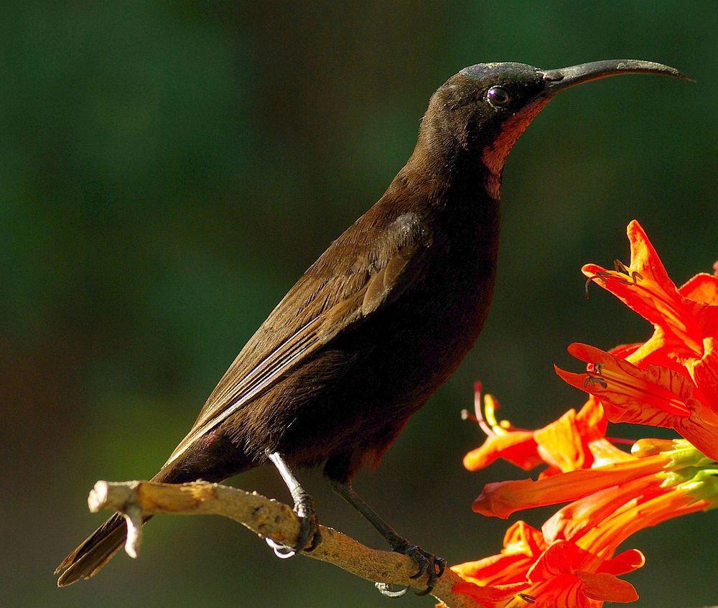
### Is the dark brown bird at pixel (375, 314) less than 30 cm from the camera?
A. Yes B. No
A

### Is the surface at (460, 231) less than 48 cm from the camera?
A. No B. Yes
B

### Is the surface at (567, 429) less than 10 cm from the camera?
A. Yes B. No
B

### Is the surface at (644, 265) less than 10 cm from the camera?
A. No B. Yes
A

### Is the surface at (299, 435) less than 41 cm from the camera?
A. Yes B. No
A

